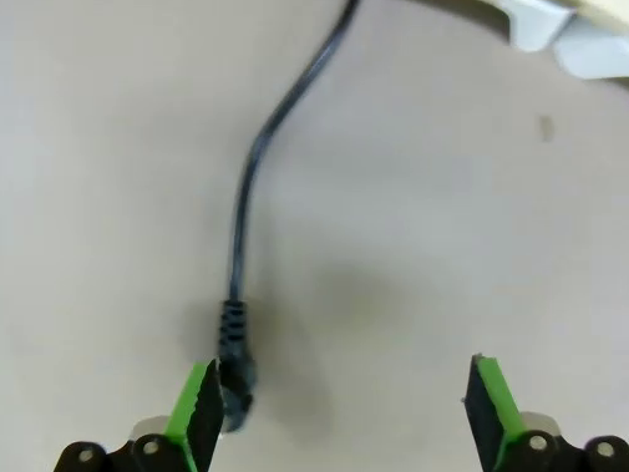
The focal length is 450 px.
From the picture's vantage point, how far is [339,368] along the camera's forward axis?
0.831 ft

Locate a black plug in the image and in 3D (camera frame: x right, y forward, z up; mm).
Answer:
[233,363], at (-43, 231, -67)

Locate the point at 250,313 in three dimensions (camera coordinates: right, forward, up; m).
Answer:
(-0.036, 0.250, -0.043)

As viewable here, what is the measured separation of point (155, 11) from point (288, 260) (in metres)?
0.17

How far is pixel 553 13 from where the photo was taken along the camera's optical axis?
18.8 centimetres

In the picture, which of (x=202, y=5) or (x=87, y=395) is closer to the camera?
(x=202, y=5)

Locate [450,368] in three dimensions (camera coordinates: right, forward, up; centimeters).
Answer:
(8.1, 25.3, -7.9)

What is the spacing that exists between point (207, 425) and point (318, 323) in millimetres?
138

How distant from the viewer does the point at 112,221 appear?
24.6 cm

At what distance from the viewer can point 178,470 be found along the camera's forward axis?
0.09 metres

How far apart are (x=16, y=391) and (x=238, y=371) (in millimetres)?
177

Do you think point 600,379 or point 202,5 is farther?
point 600,379

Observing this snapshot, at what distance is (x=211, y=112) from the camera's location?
0.24 m

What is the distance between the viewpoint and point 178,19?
0.23m

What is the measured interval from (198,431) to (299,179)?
0.521ft

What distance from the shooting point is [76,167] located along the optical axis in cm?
24.3

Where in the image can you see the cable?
(252, 172)

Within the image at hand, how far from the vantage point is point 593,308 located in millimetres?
249
